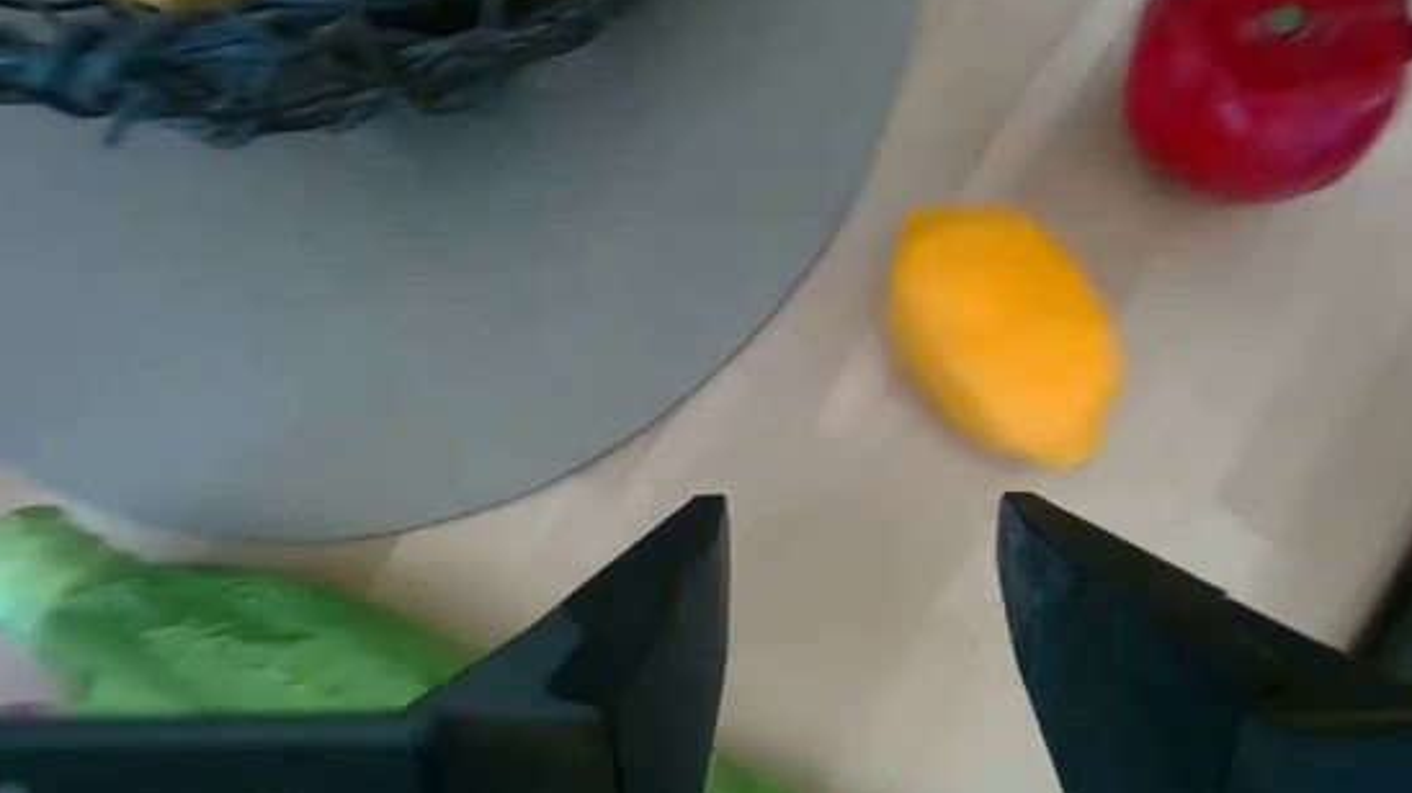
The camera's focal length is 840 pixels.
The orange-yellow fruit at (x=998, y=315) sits 0.208 meters from the camera.
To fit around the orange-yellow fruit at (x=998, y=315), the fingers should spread 0.061 meters.
